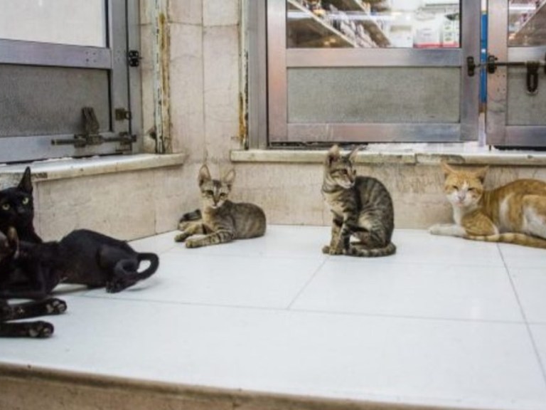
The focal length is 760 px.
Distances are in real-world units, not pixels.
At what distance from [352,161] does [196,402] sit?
246 centimetres

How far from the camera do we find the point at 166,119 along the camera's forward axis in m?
4.49

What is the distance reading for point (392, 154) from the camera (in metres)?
4.44

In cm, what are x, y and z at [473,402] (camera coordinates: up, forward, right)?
(-48, 189, 49)

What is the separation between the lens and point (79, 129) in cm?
417

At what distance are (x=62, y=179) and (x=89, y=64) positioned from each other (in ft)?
2.74

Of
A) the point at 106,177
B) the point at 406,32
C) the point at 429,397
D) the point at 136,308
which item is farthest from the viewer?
the point at 406,32

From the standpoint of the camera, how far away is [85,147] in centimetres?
419

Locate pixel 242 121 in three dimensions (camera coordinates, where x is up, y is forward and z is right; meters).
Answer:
(0.51, 4.61, -0.19)

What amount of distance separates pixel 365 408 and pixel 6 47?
263 centimetres

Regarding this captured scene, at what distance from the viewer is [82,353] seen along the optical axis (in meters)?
2.26

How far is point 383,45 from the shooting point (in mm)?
4700

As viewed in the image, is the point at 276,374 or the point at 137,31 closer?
the point at 276,374

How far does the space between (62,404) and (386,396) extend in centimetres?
92

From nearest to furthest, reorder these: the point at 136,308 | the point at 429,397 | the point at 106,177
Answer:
1. the point at 429,397
2. the point at 136,308
3. the point at 106,177

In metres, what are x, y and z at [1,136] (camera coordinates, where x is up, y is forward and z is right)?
(0.34, 3.68, -1.33)

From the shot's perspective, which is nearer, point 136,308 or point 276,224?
point 136,308

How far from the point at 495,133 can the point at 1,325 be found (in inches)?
126

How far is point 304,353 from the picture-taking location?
226cm

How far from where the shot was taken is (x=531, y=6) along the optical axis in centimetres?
452

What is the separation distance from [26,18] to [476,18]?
256 cm

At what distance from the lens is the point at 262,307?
2.78 m

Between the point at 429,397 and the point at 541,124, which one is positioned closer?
the point at 429,397
